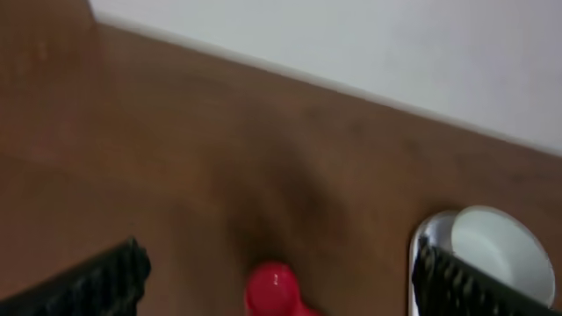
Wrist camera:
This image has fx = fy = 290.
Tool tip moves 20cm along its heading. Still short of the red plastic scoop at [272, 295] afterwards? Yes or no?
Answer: no
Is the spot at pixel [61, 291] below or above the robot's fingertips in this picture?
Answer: below
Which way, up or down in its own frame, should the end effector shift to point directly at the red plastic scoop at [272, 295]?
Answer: down
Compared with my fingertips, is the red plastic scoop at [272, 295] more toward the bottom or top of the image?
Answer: bottom
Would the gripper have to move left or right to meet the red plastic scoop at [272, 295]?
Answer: left
